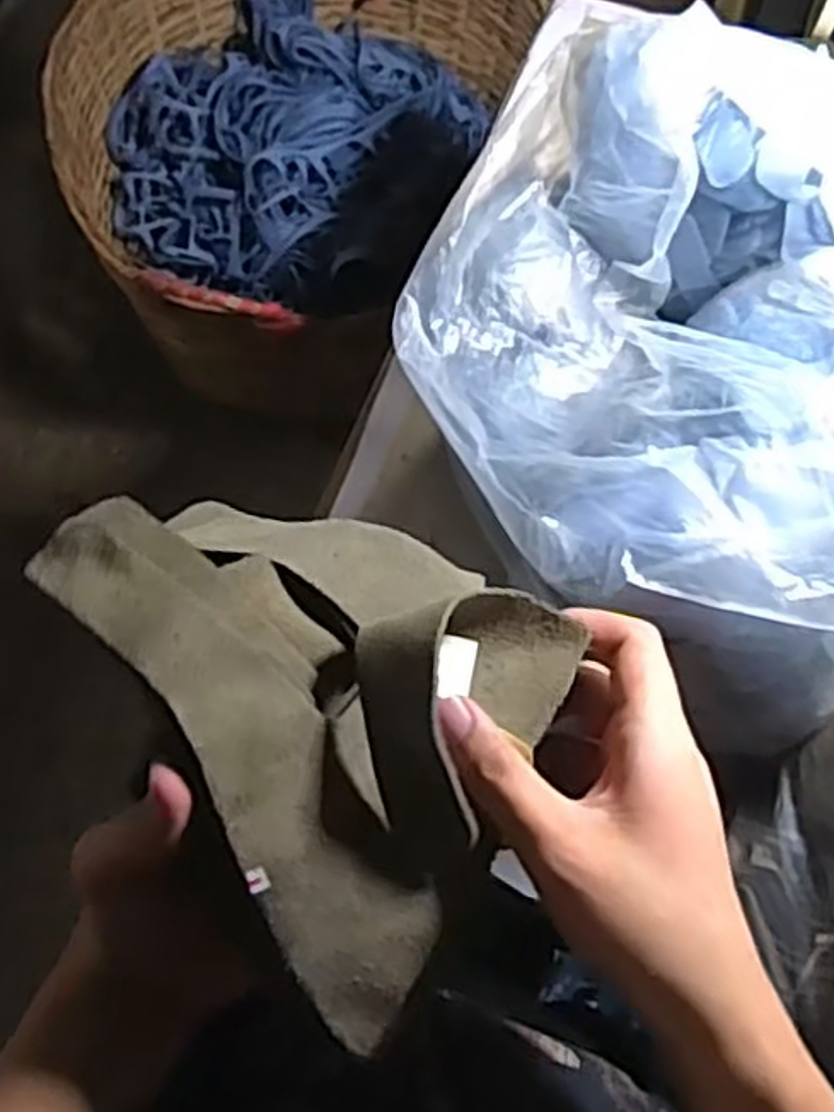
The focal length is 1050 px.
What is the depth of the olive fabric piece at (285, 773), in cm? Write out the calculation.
Edge pixels: (71, 517), (535, 749)
True span ≈ 17.8 cm
Apparent span = √((535 − 71)² + (749 − 517)²) = 519 px
Distance = focal length × true span / apparent span = 1050 × 17.8 / 519 = 36.0 cm
